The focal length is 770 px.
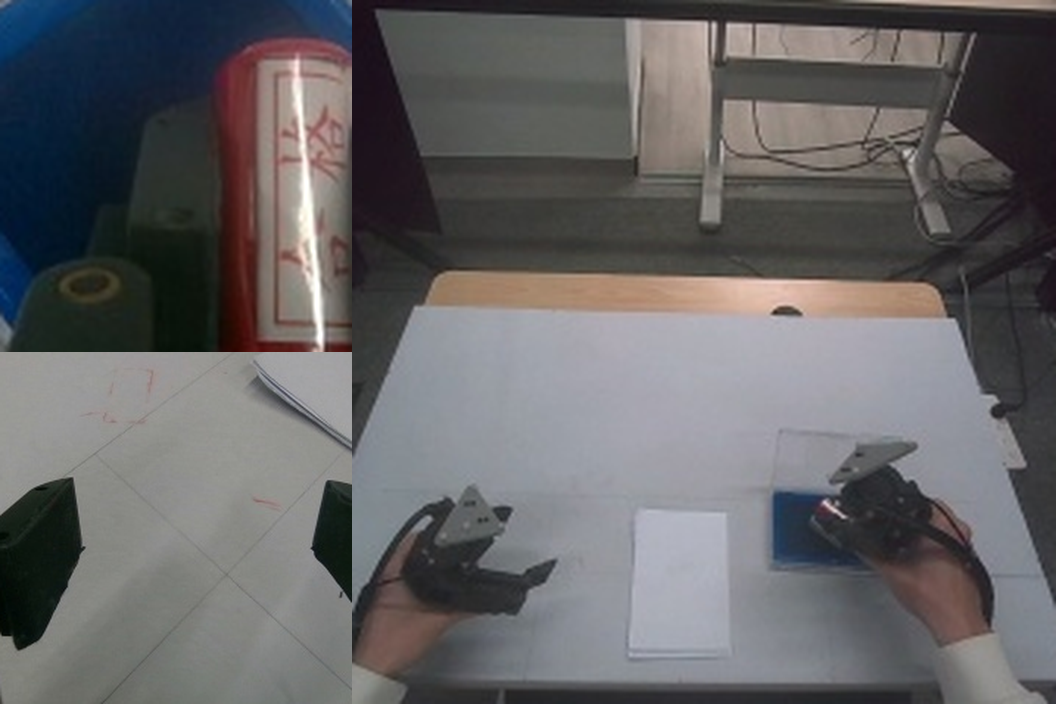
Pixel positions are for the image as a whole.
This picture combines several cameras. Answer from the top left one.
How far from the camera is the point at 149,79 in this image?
0.448 feet

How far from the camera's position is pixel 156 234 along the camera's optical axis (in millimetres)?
76

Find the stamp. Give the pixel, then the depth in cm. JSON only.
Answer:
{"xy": [286, 212], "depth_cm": 8.9}

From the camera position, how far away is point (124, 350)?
0.06m

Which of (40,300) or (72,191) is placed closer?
(40,300)

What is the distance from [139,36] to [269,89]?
0.169ft

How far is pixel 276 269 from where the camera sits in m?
0.09

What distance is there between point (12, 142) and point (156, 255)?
64 millimetres

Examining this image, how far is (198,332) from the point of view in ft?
0.26

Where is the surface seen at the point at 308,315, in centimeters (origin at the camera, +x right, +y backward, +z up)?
(1.5, -8.6, -1.5)

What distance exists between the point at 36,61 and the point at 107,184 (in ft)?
0.08

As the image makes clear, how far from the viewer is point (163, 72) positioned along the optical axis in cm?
13.7

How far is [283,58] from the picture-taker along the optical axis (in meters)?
0.09

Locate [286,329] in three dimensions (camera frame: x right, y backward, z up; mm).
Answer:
(12, -86, -17)

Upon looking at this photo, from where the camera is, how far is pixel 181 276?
7.7 cm
